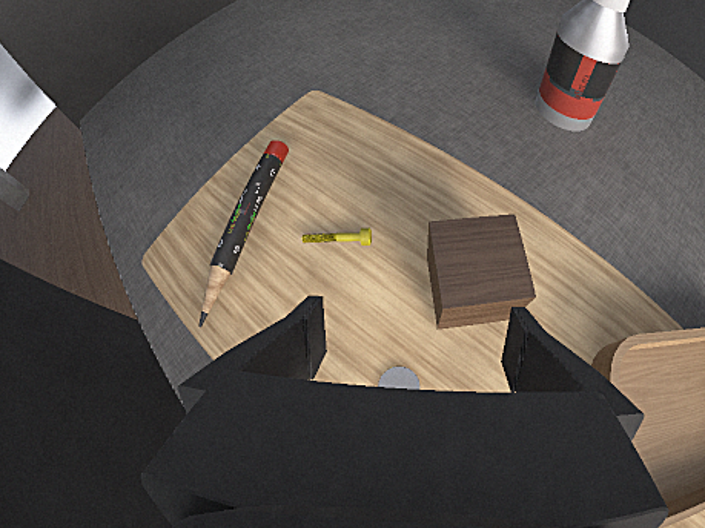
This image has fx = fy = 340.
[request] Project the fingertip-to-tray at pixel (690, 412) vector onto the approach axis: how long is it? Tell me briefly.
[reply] Something like 3.0 cm.
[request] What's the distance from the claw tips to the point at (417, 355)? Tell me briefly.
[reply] Estimated at 7.8 cm.
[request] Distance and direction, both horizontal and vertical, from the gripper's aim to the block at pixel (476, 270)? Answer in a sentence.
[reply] Slide 2.8 cm right and 0.8 cm up.
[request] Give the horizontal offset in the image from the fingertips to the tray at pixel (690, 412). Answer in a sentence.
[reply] My estimate is 19.7 cm right.
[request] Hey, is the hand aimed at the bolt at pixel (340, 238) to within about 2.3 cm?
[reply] No
